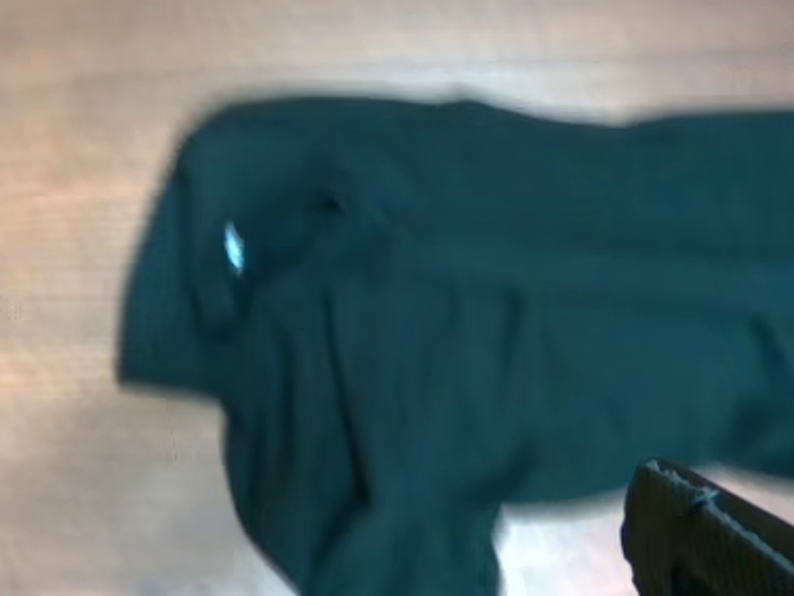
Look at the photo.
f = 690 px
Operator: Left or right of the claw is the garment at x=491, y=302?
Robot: From what I can see, right.
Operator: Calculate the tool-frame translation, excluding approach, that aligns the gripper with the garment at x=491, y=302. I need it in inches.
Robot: Shift 5 inches right and 7 inches down.
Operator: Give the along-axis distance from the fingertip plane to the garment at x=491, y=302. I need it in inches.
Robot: It's 14 inches.
